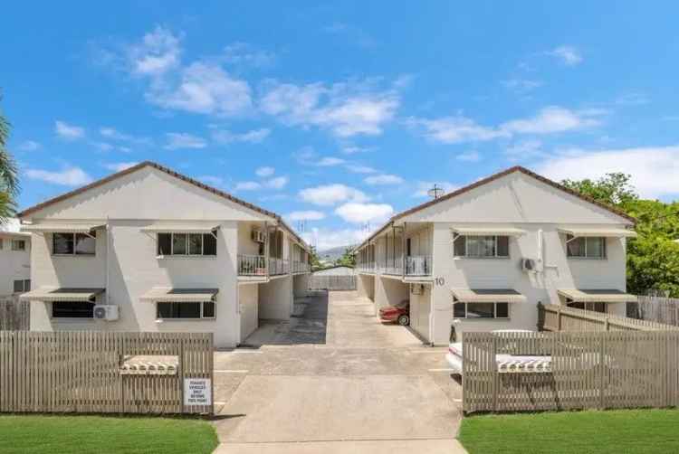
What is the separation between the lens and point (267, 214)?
2097 cm

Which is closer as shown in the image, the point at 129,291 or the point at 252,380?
the point at 252,380

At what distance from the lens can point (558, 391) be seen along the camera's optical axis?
36.5 feet

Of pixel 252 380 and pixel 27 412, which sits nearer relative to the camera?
pixel 27 412

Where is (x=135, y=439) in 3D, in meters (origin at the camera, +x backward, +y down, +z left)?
(-8.98, 3.98, 3.81)

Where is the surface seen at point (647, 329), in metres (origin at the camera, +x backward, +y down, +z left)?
(-12.11, 2.59, -7.76)

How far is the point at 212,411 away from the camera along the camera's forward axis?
10805 mm

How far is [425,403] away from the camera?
12.0 meters

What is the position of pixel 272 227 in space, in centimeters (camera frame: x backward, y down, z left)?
(-2272, 2, 314)

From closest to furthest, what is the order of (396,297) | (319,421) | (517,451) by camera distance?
1. (517,451)
2. (319,421)
3. (396,297)

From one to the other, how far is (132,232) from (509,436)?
1694 centimetres

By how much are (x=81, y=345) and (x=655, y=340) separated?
13330 millimetres

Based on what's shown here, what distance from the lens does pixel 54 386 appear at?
1073 centimetres

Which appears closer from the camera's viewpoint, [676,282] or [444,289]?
[444,289]

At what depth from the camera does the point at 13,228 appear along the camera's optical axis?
33500 millimetres

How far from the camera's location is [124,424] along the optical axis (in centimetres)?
1000

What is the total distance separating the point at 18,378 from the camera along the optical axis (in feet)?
35.2

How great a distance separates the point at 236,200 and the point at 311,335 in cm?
761

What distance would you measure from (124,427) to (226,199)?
481 inches

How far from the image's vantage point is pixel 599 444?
28.9ft

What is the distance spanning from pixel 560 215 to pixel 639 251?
24.7 ft

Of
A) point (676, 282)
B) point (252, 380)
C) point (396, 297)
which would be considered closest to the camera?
point (252, 380)

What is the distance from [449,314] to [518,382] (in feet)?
31.8
